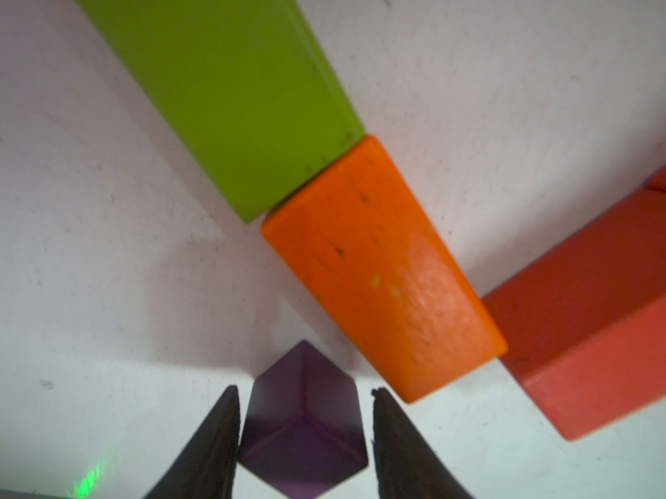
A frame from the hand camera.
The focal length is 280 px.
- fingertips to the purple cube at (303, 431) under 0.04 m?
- Yes.
